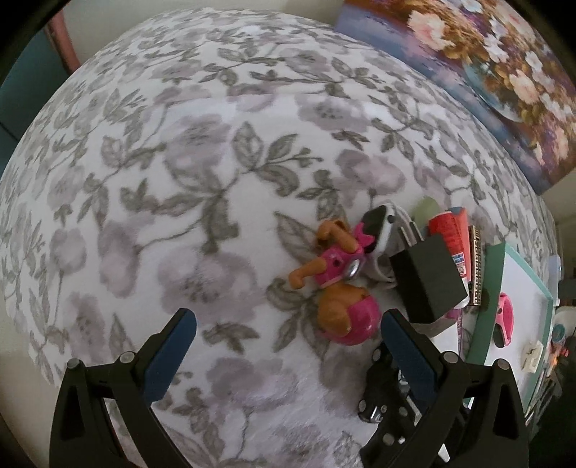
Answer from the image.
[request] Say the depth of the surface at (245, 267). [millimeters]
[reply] 151 millimeters
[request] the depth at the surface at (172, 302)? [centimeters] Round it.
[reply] 14 centimeters
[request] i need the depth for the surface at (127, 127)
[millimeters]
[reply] 162 millimeters
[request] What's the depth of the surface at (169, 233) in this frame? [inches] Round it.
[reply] 6 inches
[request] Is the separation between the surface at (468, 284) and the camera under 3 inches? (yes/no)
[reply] no
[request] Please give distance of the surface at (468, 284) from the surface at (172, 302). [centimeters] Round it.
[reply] 26 centimeters
